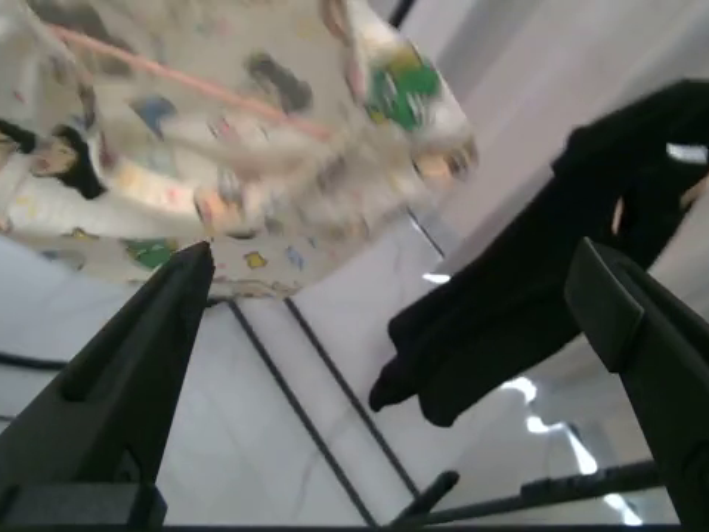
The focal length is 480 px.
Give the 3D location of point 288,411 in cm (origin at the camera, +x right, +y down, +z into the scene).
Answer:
(-16.1, 35.9, 117.4)

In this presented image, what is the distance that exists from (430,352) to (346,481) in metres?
0.548

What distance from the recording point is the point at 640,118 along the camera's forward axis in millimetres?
509

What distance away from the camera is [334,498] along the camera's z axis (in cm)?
111.5

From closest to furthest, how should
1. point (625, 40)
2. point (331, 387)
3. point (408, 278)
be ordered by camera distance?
point (625, 40), point (331, 387), point (408, 278)

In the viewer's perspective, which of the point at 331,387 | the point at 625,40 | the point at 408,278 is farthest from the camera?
the point at 408,278

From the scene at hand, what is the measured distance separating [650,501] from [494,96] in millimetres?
1271

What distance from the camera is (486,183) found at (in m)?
1.414

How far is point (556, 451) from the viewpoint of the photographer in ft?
4.830

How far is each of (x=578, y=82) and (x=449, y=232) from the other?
2.018 ft

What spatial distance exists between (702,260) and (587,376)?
0.471 m

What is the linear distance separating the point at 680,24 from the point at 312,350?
3.573 feet

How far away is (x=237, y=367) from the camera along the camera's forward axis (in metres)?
1.177

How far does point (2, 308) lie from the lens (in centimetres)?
101.0

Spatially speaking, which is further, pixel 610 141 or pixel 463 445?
pixel 463 445

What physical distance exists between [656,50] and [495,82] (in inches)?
15.64

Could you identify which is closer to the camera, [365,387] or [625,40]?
[625,40]

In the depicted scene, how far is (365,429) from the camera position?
1238 mm

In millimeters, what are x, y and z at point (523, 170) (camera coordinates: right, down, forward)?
(466, -262, 1304)

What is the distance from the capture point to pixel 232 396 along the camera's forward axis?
1.136m

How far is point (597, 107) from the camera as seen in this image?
1100 millimetres

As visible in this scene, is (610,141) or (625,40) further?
(625,40)

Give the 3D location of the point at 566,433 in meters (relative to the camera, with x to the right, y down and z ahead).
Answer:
(0.679, 0.536, 1.506)
